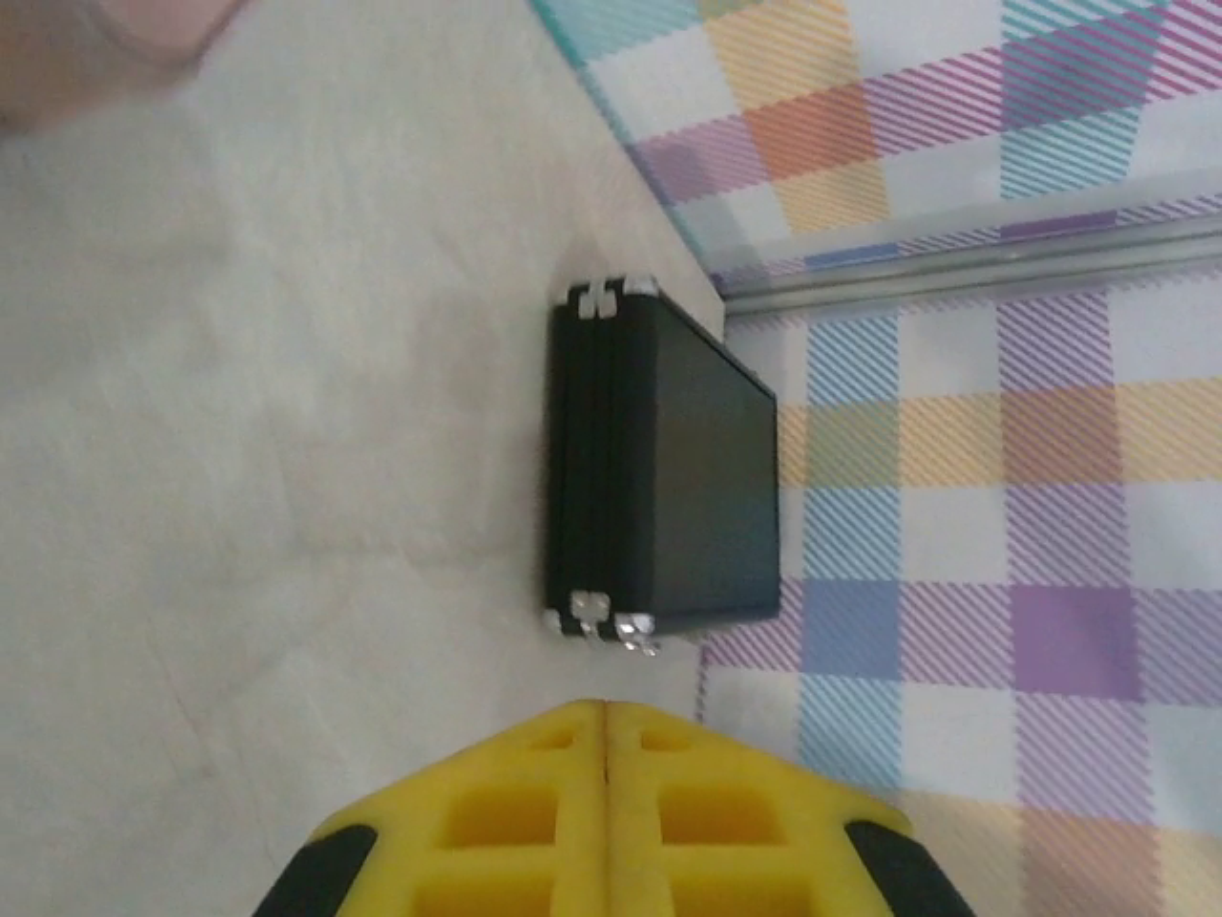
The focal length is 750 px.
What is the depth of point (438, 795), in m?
0.068
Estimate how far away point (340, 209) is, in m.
0.305
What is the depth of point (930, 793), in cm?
61.4
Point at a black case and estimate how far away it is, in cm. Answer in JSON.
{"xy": [663, 539], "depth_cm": 41.9}
